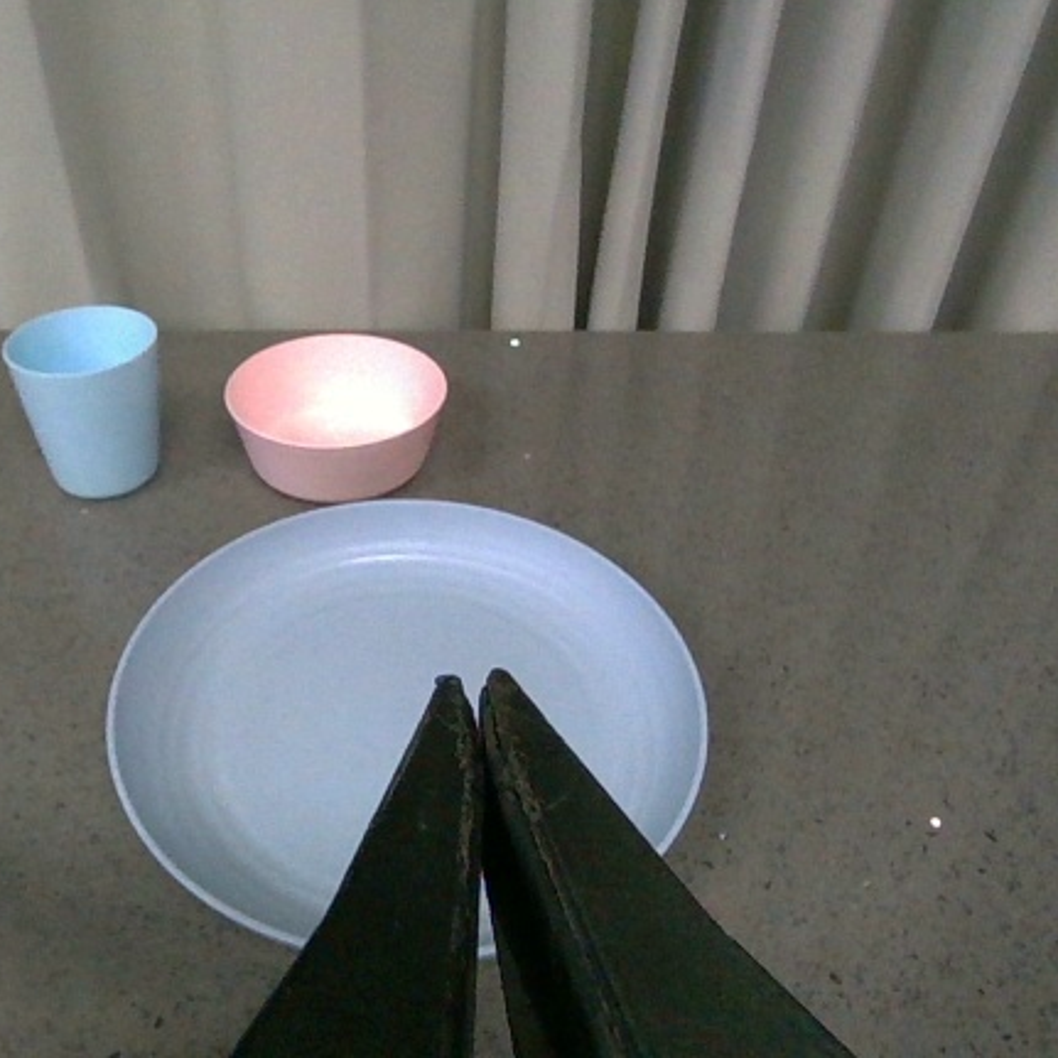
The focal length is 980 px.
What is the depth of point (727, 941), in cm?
6.5
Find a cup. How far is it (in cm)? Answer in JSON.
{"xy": [79, 413], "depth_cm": 47.7}
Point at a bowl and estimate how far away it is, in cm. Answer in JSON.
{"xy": [335, 413], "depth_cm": 57.5}
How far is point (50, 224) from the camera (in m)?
0.627
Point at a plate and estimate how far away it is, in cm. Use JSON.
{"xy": [271, 691], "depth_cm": 39.2}
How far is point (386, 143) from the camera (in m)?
0.609
